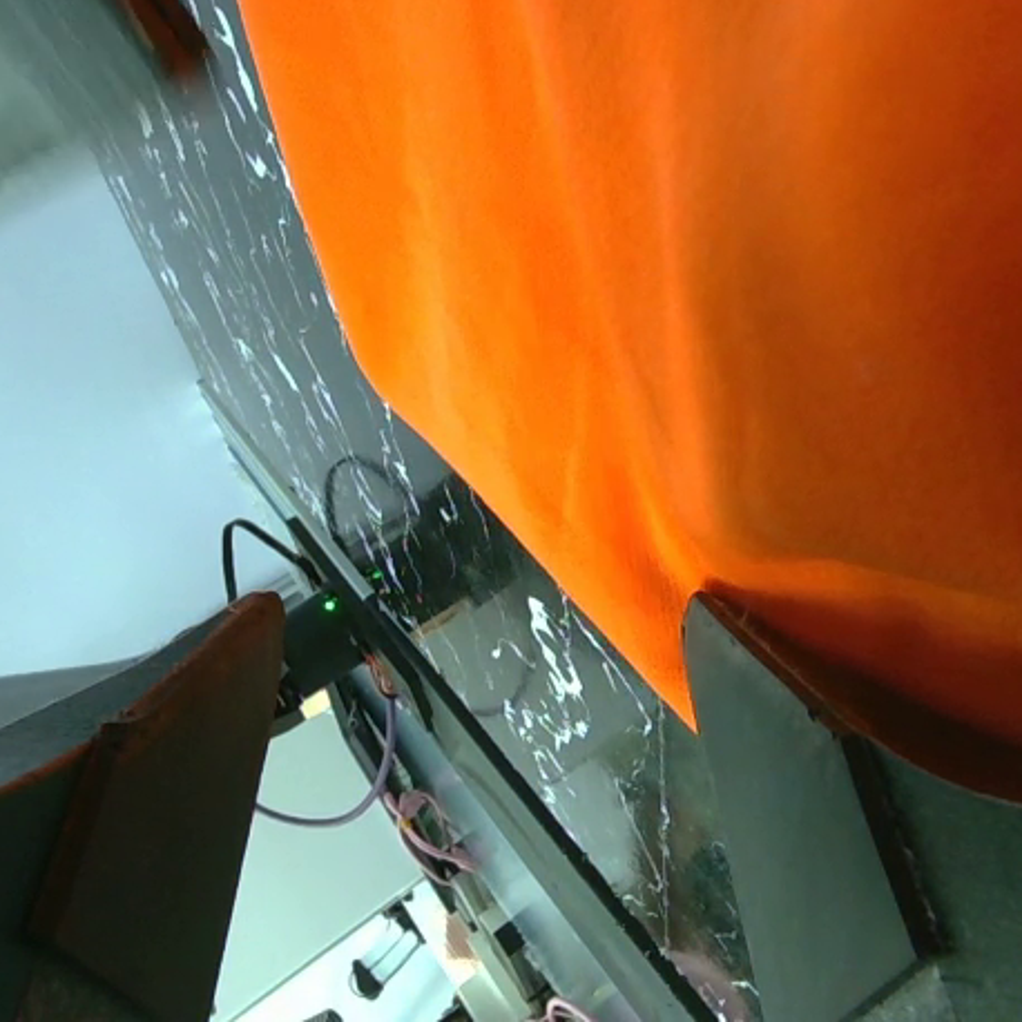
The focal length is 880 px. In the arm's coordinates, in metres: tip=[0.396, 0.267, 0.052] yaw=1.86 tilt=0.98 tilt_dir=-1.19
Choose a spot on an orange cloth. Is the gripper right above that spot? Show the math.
Orange cloth: pixel (773, 273)
Where the gripper would land: (621, 524)
Error right in the picture ≈ 0.018 m
Error up in the picture ≈ 0.072 m
Picture right, in the arm's axes = (cos(yaw), sin(yaw)) = (cos(1.86), sin(1.86)) = (-0.285, 0.958)
Picture up, in the arm's axes = (-sin(yaw), cos(yaw)) = (-0.958, -0.285)
Move = error right × picture right + error up × picture up = 0.018 × (-0.285, 0.958) + 0.072 × (-0.958, -0.285) = (-0.074, -0.003) m
New position = tip + move = (0.396, 0.267) + (-0.074, -0.003) = (0.322, 0.264) m
Length of the move = √((-0.074)² + (-0.003)²) = 0.074 m
Lined up (within 0.02 m)? 0.074 ≥ 0.02, so no
